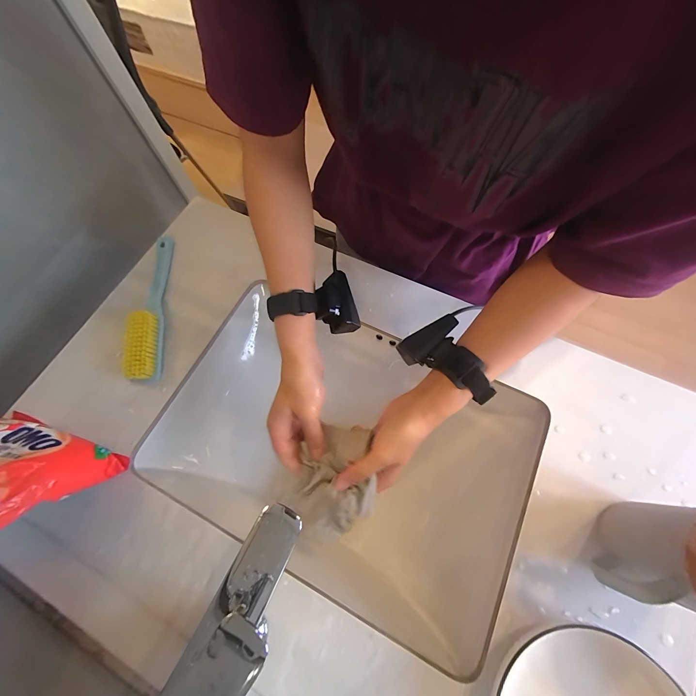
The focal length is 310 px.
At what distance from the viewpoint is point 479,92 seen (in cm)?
21.5

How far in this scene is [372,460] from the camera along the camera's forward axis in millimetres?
312

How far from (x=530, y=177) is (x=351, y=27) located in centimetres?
16.4

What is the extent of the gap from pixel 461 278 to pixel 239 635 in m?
0.43

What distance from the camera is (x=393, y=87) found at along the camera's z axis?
0.794 ft

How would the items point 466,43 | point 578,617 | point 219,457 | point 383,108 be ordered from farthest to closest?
point 219,457 > point 578,617 > point 383,108 > point 466,43

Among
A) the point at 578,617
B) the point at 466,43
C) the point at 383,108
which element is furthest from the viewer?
the point at 578,617

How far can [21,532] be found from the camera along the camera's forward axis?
32.8 cm

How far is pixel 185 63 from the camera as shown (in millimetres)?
1583

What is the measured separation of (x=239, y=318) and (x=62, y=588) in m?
0.35

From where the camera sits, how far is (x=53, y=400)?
0.40m

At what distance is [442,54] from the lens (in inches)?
8.29

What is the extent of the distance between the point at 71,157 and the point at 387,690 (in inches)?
33.06

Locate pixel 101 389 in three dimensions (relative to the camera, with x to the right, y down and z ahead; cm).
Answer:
(-32.7, 5.6, 41.2)

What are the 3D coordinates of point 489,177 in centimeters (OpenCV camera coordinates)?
(10.6, -12.8, 23.3)

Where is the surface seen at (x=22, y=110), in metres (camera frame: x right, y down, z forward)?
(-0.458, -0.335, 0.438)

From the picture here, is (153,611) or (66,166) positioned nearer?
(153,611)

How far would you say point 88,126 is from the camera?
52.6 cm

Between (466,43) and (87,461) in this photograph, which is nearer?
(466,43)

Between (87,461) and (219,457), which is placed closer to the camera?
(87,461)

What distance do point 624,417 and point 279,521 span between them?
16.15 inches

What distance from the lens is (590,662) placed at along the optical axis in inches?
11.07

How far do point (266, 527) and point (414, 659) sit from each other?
0.22 metres
